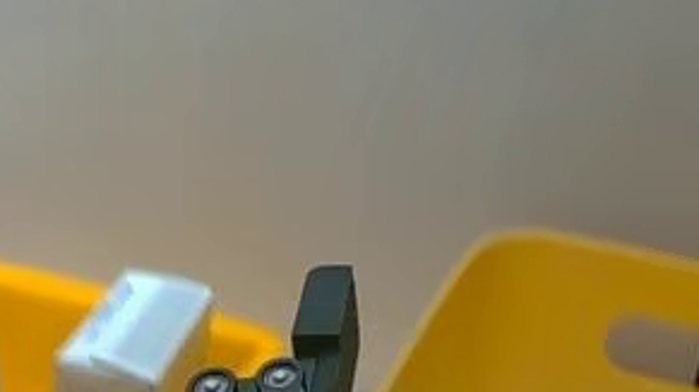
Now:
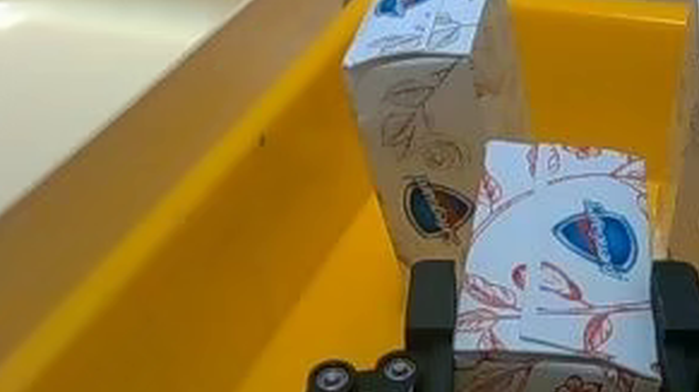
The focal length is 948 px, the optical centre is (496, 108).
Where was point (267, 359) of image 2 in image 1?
out of view
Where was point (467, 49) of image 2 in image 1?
out of view
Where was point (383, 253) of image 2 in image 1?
out of view
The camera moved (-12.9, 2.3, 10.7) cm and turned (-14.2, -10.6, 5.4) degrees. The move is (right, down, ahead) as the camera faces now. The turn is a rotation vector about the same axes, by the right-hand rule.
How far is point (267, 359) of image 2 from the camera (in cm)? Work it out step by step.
Same point in image 1: out of view, so can't triangulate
Depth by eye ≈ 28.7 cm
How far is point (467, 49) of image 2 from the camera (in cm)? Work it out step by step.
Same point in image 1: out of view, so can't triangulate
Depth by eye ≈ 23.6 cm
